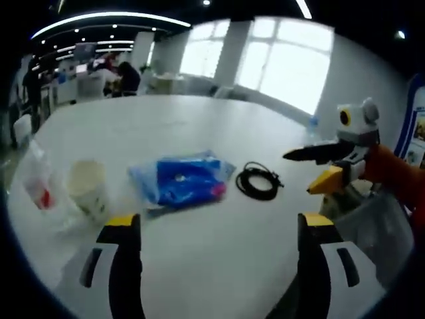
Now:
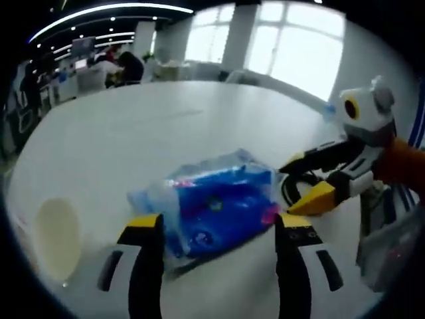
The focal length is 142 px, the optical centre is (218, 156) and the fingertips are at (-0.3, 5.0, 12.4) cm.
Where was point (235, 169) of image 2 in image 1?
[199, 160]
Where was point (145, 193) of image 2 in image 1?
[138, 169]
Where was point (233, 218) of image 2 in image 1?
[191, 186]
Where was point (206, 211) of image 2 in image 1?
[174, 180]
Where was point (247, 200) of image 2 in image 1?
[202, 177]
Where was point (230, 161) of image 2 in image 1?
[197, 156]
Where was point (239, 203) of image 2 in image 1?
[196, 178]
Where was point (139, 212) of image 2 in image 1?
[134, 181]
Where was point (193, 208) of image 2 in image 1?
[166, 178]
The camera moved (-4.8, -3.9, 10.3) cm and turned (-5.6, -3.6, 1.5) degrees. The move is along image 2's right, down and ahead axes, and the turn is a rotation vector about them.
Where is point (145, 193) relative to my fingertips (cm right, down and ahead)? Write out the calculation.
In image 1: (138, 169)
Lens distortion: large, but it has little effect on this depth
Without the rotation = (138, 169) rotated by (5.6, 3.6, -1.5) degrees = (150, 157)
Parallax in y = 157 - 193 = -36 px
Pixels from centre = 157 - 156 = 1 px
Depth = (focal length · move down - pixels from centre · move ahead) / parallax = (142 · (-3.9) - 1 · 10.3) / (-36) = (-553.8 - 10.3) / (-36) = -564.1 / (-36) = 15.7 cm
Right of the camera ≈ -9.2 cm
Down from the camera ≈ 4.6 cm
Offset = (right, down, depth) - fingertips = (-9.2, 4.6, 15.7) - (-0.3, 5.0, 12.4) = (-8.9, -0.4, 3.3) cm
Would the fingertips close on that exact spot? no
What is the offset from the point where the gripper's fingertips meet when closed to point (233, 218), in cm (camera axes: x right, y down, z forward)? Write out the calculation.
In image 1: (191, 186)
Lens distortion: small
Without the rotation = (191, 186) rotated by (5.6, 3.6, -1.5) degrees = (201, 172)
Parallax in y = 172 - 218 = -46 px
Pixels from centre = 172 - 156 = 16 px
Depth = (focal length · move down - pixels from centre · move ahead) / parallax = (142 · (-3.9) - 16 · 10.3) / (-46) = (-553.8 - 164.8) / (-46) = -718.6 / (-46) = 15.6 cm
Right of the camera ≈ 1.8 cm
Down from the camera ≈ 7.4 cm
Offset = (right, down, depth) - fingertips = (1.8, 7.4, 15.6) - (-0.3, 5.0, 12.4) = (2.1, 2.4, 3.2) cm
Would the fingertips close on that exact spot? no
